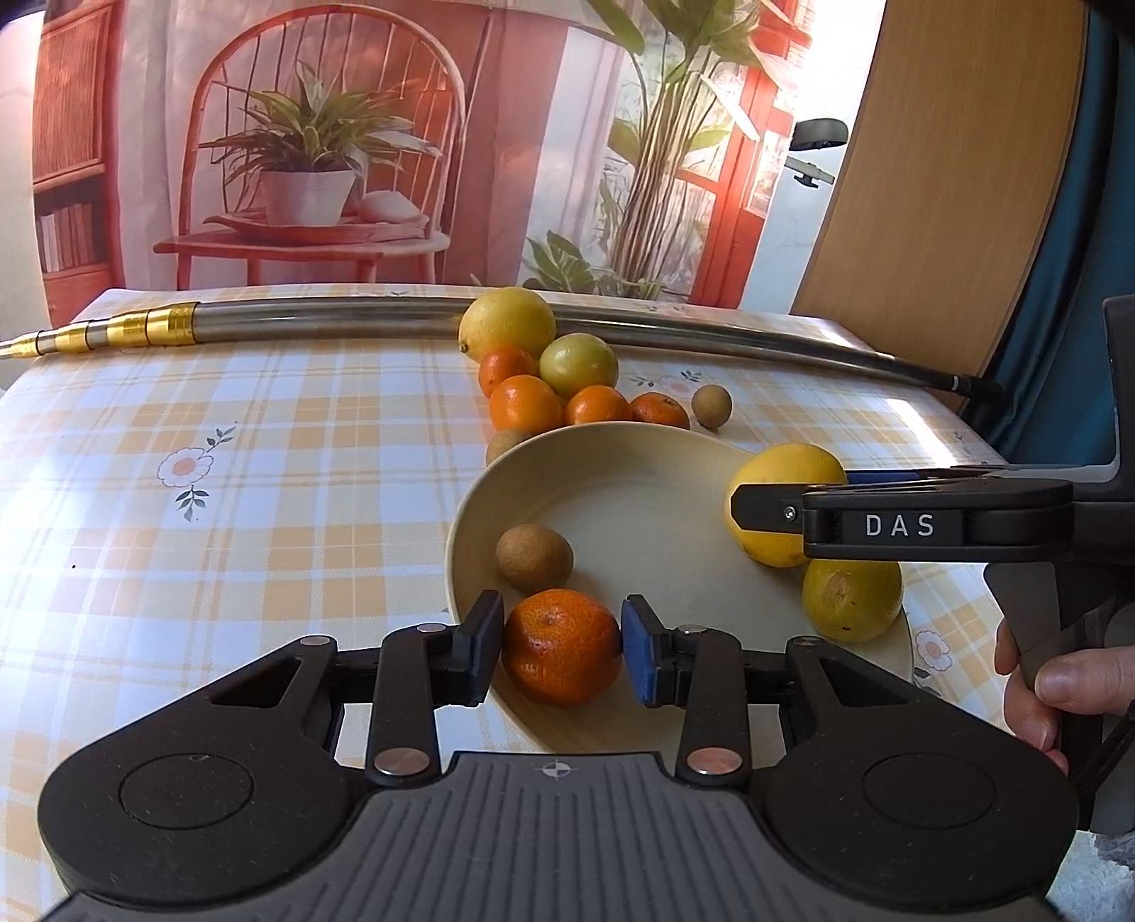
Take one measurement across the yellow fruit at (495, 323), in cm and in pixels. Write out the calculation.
Actual size ~ 5.9 cm
Endpoints: (460, 325), (555, 322)
Size in the image = sqrt((555 - 460)**2 + (325 - 322)**2) = 95 px
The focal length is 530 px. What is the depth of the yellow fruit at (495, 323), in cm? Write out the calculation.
Depth = focal length * actual size / size in the image = 530 * 5.9 / 95 = 32.9 cm
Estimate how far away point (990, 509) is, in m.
0.103
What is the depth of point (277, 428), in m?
0.254
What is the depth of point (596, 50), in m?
0.549
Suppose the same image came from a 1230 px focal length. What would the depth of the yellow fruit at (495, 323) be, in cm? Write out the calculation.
Depth = focal length * actual size / size in the image = 1230 * 5.9 / 95 = 76.4 cm
